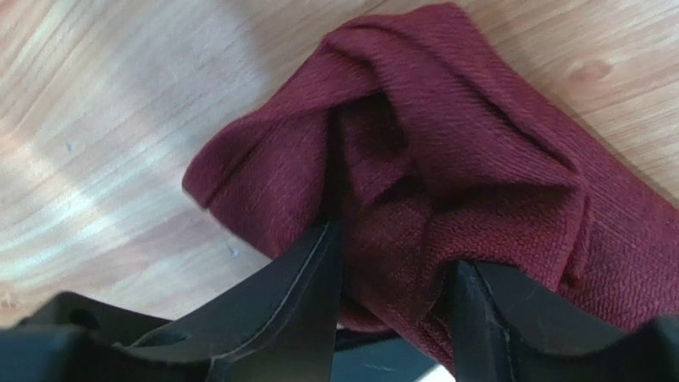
1. Is the spot at (428, 298) located more distant from the camera compared to the spot at (135, 88)? Return a boolean.
false
2. What's the camera's distance to the spot at (633, 301)? (Unit: cm) Don't use digits.
thirteen centimetres
3. Estimate the distance that separates the spot at (428, 298) and the spot at (278, 74). (Unit: cm) Don't use digits.
seven centimetres
4. The spot at (278, 74) is how far from the camera? (Unit: cm) Don't use digits.
fifteen centimetres
5. What's the depth of the spot at (244, 289) in this frame? (Unit: cm) Don't use digits.
ten centimetres
6. From where this photo was taken, how far away is the spot at (550, 237)? (Unit: cm) Don't use digits.
twelve centimetres
